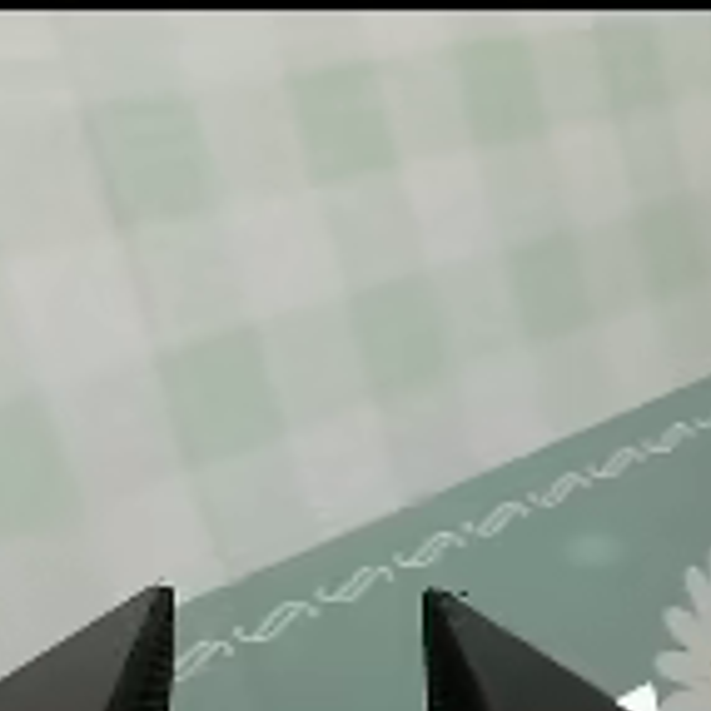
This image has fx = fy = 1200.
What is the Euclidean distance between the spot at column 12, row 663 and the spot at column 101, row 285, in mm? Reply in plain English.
My estimate is 116mm.
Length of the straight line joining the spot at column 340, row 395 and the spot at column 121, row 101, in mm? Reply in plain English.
About 120mm apart.
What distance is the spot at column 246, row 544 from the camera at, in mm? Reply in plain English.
Its depth is about 386mm.
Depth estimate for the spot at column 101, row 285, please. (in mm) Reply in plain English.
It's 364mm away.
